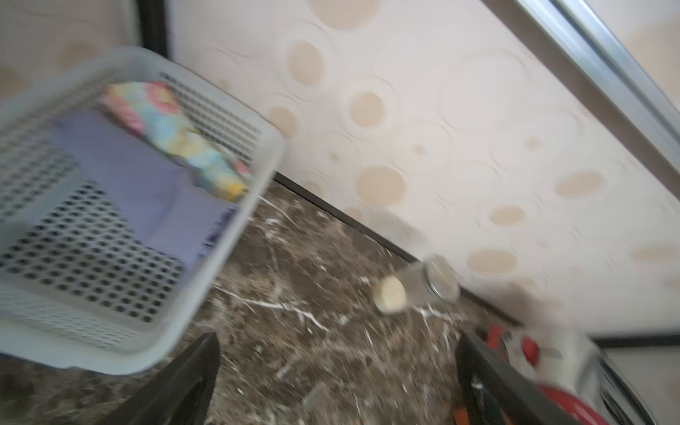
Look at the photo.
how far forward along the gripper's pointing direction is the cloth at [142, 105] relative to the finger tips
Use inches. Answer: 11.7 inches from the fingertips.
how far forward along the gripper's pointing direction is the white basket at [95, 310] relative to the finger tips
Use inches. Answer: 5.5 inches from the fingertips.
How far left/right must the TCP travel to sit in line with the cloth at [142, 105] in inches? Answer: Estimate: 10.7 inches to the left.
You're trying to reach the white basket. Move left or right? Answer: I'm going with left.
wrist view, how much up or down to line the jaws with the cloth at [142, 105] in inches? Answer: Moving 2.5 inches up aligns it.
